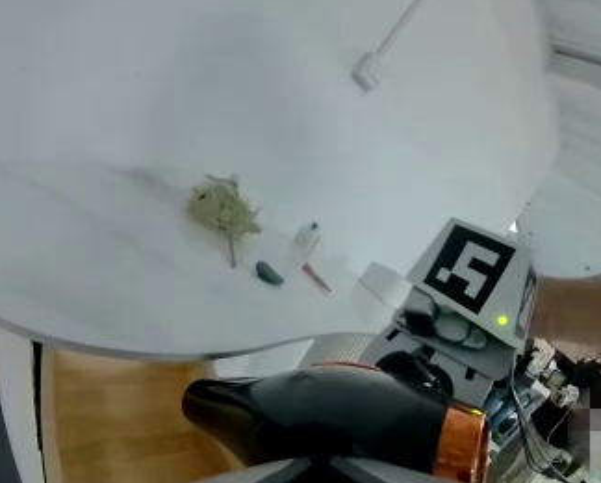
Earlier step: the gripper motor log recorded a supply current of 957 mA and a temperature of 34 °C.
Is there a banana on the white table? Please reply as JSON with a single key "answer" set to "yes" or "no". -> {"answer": "no"}
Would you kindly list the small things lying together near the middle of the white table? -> There is a leafy green sprig, a dark oval object, a small clear or whitish item and a thin reddish stick.
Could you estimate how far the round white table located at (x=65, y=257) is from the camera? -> Estimated at 224 millimetres.
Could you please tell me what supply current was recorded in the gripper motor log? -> 957 mA
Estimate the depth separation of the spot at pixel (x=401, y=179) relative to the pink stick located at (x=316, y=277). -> The spot at pixel (x=401, y=179) is 488 millimetres farther back.
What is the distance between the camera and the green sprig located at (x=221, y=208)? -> Roughly 542 millimetres.
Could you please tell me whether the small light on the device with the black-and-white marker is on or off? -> The small light is on and glowing yellow-green.
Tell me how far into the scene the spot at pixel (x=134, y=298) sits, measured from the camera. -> 225 millimetres.
